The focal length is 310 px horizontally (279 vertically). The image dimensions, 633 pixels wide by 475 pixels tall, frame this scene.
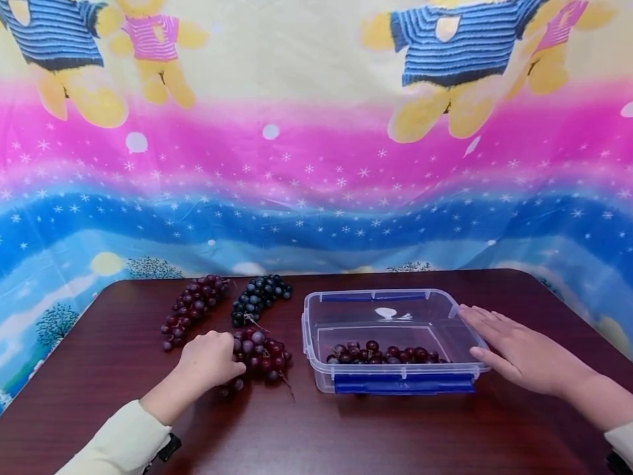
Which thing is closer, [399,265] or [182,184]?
[182,184]

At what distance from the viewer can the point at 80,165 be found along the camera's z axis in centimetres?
53.6

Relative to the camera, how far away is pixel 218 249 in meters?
0.68

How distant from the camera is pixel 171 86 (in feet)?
1.54

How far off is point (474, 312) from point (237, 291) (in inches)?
18.05

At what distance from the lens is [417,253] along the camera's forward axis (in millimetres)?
760

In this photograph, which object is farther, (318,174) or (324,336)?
(324,336)

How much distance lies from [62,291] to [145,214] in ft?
0.83

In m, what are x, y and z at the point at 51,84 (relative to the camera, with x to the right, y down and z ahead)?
(-0.407, -0.265, 0.425)

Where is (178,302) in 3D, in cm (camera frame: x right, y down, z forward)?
(-28.0, 14.7, 59.4)

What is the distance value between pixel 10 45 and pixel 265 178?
18.30 inches

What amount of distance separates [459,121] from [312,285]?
17.79 inches

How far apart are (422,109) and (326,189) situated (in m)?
0.20

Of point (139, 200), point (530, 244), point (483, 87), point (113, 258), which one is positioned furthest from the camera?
point (530, 244)

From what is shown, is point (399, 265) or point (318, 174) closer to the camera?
point (318, 174)

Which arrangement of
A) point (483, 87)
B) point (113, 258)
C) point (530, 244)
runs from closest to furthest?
1. point (483, 87)
2. point (113, 258)
3. point (530, 244)

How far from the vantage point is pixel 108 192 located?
0.56 m

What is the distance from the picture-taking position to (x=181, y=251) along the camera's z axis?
2.162 feet

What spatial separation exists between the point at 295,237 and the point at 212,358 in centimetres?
32.3

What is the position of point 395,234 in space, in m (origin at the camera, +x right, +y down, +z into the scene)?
(0.161, -0.007, 0.675)

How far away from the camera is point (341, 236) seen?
653mm

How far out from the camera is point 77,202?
22.97 inches

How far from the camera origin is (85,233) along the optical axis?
0.62m
